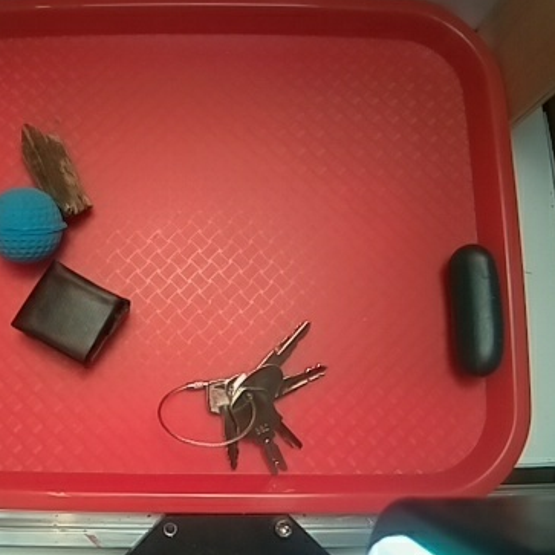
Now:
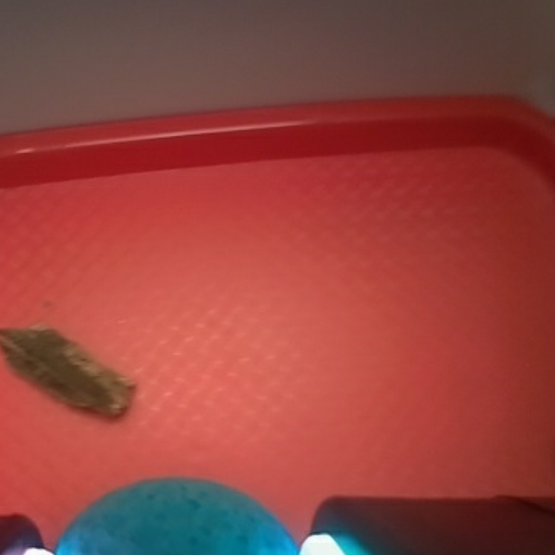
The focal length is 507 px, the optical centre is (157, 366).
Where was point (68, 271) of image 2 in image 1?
[72, 101]
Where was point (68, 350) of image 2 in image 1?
[65, 156]
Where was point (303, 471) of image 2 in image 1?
[234, 262]
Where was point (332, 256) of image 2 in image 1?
[276, 107]
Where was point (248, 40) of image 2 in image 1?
out of view
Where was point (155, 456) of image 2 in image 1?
[123, 240]
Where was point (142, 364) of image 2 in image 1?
[121, 173]
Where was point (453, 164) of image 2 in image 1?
[381, 50]
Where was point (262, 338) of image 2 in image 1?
[214, 162]
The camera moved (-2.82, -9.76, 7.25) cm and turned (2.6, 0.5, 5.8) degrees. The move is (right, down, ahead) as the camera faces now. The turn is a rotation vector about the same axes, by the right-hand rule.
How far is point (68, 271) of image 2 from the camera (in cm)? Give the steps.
Match in image 1: (72, 101)
Lens distortion: too large to triangulate
Depth ≈ 23.8 cm
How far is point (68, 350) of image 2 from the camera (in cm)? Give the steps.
Match in image 1: (65, 156)
Lens distortion: small
With the camera's turn undone = (65, 156) rotated by (-2.6, -0.5, -5.8) degrees = (43, 192)
Shift in y = 192 - 350 = -158 px
Pixels from centre = 192 - 366 = -174 px
Depth = (focal length × move down - pixels from centre × move ahead) / shift = (507 × (-9.76) - (-174) × 7.25) / (-158) = (-4948.32 - (-1261.5)) / (-158) = -3686.82 / (-158) = 23.3 cm
